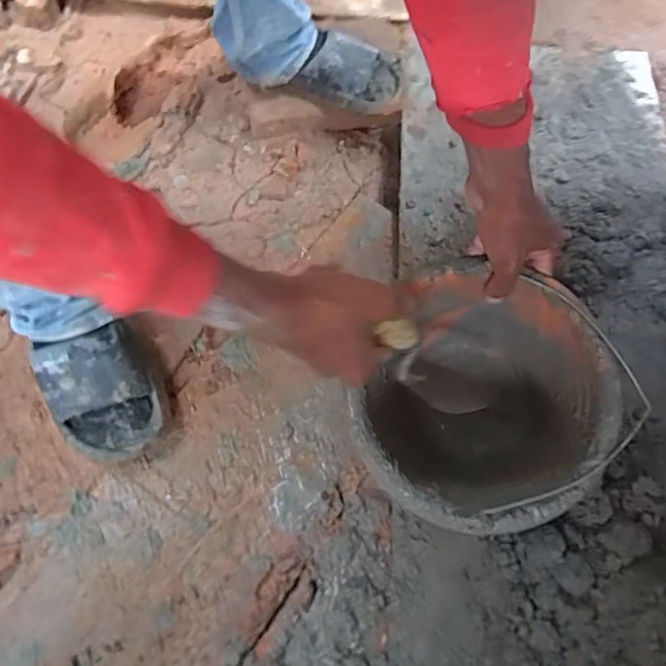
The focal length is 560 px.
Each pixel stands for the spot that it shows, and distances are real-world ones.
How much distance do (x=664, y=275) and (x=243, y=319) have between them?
0.685m

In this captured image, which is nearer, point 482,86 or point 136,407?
point 482,86

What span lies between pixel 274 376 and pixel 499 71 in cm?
48.6

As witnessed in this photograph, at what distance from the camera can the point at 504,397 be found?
673 millimetres

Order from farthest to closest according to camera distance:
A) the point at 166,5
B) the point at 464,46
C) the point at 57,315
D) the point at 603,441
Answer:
the point at 166,5, the point at 57,315, the point at 603,441, the point at 464,46

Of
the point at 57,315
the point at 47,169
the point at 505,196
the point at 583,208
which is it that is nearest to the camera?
the point at 47,169

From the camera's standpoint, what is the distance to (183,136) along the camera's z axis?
93.2cm

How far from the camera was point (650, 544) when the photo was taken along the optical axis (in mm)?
606

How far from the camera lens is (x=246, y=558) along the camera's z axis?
66.0 centimetres

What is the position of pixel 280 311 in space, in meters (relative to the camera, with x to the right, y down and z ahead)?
(-0.033, -0.014, 0.355)

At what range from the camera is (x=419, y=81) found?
921 mm

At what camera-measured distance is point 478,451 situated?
71.5 cm

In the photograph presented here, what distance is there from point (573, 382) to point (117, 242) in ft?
1.513

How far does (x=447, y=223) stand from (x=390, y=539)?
445 millimetres

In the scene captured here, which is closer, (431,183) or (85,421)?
(85,421)

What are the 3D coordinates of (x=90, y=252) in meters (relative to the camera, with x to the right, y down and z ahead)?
(-0.119, -0.040, 0.283)

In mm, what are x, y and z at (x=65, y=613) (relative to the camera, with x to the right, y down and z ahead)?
(-284, 298, 637)

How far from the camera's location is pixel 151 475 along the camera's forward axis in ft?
2.258

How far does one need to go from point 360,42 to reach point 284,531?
2.430 feet

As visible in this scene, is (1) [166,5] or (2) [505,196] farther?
(1) [166,5]

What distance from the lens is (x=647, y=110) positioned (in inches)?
35.92

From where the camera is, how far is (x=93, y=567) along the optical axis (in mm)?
652

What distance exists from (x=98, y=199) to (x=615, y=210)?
760 millimetres
